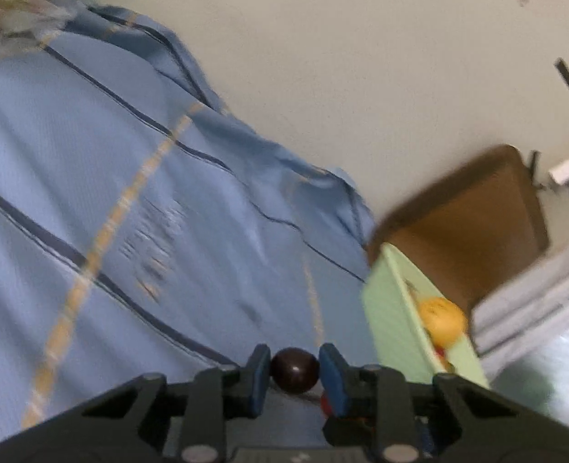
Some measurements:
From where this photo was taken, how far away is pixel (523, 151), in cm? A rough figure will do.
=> About 40 cm.
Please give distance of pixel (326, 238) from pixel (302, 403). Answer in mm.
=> About 219 mm.
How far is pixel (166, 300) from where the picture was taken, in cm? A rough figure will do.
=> About 15 cm.
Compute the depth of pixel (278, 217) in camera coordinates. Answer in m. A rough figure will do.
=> About 0.30 m.
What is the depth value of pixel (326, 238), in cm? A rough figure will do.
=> About 37 cm.
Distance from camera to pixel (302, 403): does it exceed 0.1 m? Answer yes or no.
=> Yes.
